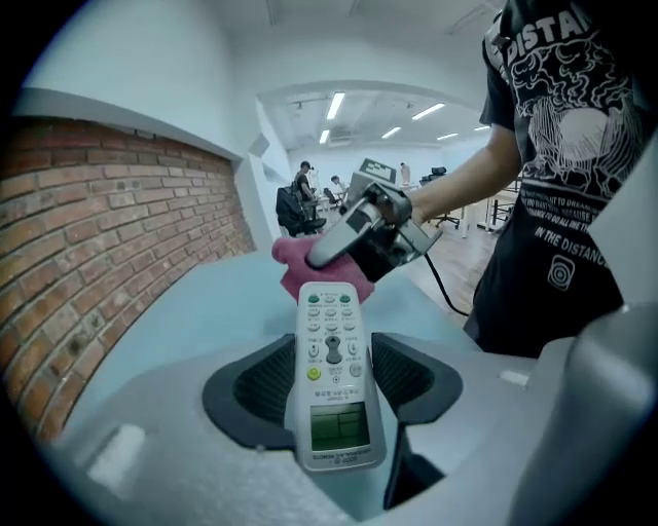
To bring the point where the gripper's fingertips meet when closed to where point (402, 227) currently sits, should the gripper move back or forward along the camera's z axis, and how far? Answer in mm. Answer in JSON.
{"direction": "forward", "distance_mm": 70}

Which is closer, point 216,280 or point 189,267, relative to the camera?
point 216,280

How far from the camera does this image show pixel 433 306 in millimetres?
217

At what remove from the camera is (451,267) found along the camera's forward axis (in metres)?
1.54

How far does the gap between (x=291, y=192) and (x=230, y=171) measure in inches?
56.57

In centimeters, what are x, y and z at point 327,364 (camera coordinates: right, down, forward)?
(-0.3, 6.1, 7.9)

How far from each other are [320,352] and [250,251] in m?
1.51

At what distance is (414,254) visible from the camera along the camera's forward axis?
182 mm

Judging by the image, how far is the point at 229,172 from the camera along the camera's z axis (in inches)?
44.66

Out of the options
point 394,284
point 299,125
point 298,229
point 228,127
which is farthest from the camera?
point 299,125

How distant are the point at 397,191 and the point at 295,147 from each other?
5664mm

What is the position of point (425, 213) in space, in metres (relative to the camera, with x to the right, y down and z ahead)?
(0.149, -0.072, 0.222)

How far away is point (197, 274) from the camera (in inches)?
20.58

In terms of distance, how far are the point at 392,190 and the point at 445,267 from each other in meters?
1.89

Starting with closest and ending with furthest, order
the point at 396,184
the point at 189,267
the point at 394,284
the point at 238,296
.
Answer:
the point at 396,184
the point at 394,284
the point at 238,296
the point at 189,267

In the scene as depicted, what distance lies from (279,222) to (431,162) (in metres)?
5.33

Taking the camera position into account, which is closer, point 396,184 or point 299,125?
point 396,184

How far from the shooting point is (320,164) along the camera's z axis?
4.79 m

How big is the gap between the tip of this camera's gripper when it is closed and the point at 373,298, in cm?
17.0

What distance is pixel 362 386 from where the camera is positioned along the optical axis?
0.07 metres

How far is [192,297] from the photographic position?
0.36 m

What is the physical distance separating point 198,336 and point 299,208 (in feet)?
8.37

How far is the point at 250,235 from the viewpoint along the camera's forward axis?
1425mm

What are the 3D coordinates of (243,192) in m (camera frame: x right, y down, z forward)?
(-0.842, -0.623, 1.288)

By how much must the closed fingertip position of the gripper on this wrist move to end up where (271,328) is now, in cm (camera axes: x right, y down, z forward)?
(-10.8, 6.4, 12.6)

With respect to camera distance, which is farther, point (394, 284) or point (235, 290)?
point (235, 290)

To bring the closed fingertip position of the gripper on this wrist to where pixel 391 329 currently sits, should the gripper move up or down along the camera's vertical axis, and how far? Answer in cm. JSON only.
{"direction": "down", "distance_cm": 4.7}
